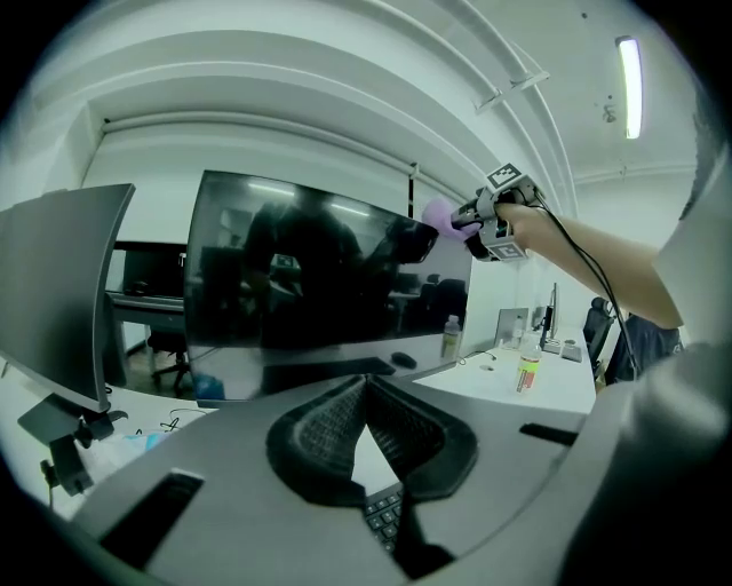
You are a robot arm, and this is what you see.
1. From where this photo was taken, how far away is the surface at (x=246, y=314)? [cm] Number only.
22.9
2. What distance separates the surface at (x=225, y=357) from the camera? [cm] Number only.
21.7
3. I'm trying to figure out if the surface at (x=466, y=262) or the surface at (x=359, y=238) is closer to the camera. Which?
surface at (x=359, y=238)
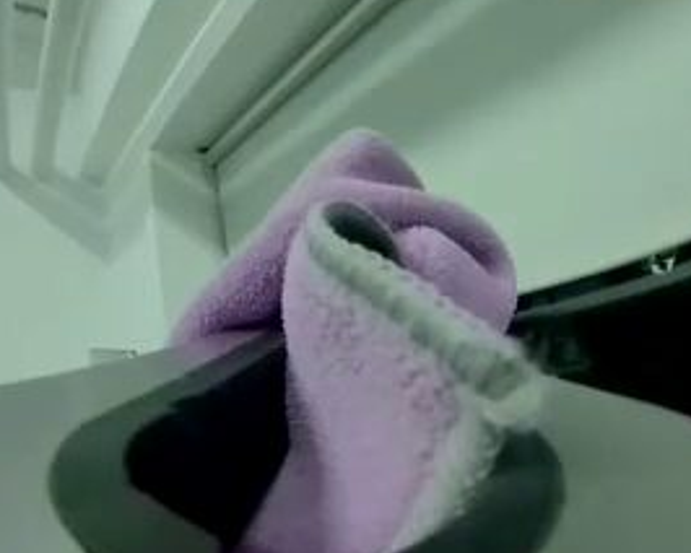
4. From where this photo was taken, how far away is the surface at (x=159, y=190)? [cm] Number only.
117.7
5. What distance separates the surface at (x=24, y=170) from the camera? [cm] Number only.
155.4
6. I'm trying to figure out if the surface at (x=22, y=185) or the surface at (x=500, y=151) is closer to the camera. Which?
surface at (x=500, y=151)
